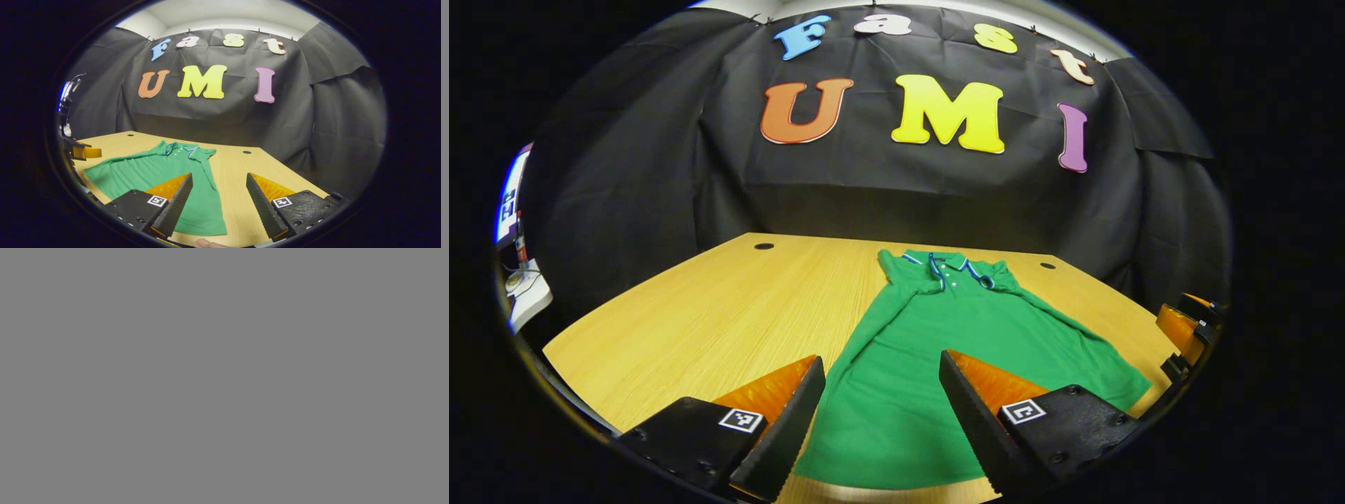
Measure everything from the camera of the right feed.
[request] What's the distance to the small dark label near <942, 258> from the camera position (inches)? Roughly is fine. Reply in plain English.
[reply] Looking through the camera, the small dark label near <942, 258> is about 21 in away.
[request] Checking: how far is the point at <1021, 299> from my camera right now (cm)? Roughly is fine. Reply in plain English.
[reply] The point at <1021, 299> appears at a camera distance of 36 cm.
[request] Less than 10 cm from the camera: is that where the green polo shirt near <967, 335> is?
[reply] No.
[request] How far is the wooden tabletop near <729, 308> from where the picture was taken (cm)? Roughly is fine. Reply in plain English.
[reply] The camera is separated from the wooden tabletop near <729, 308> by 24 cm.
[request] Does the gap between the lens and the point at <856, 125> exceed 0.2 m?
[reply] Yes.
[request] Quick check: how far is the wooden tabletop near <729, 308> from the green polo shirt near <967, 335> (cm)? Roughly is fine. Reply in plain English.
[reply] The real-world distance between the wooden tabletop near <729, 308> and the green polo shirt near <967, 335> is approximately 33 cm.
